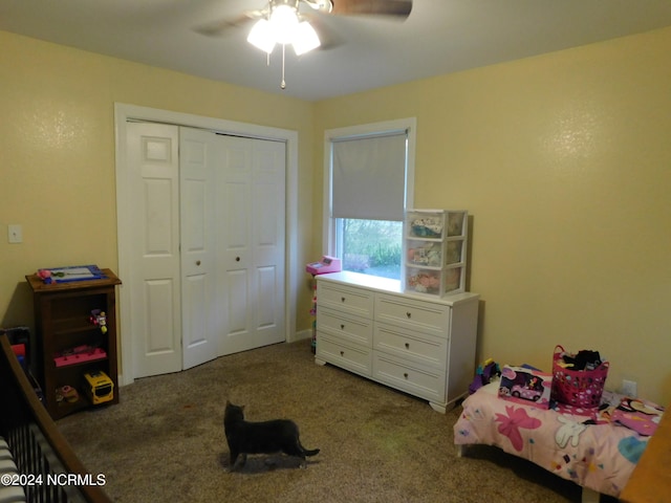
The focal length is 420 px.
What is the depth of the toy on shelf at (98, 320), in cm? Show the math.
Edge pixels: (100, 309), (102, 333)
Actual size: about 16.5 cm
Size in pixels = sqrt((102 - 100)^2 + (333 - 309)^2) = 24 px
Distance from the camera = focal length * actual size / size in pixels = 420 * 16.5 / 24 = 288.8 cm
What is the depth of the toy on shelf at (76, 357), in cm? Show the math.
Edge pixels: (53, 361), (104, 350)
Actual size: about 35.4 cm
Size in pixels = sqrt((104 - 53)^2 + (361 - 350)^2) = 52 px
Distance from the camera = focal length * actual size / size in pixels = 420 * 35.4 / 52 = 285.9 cm
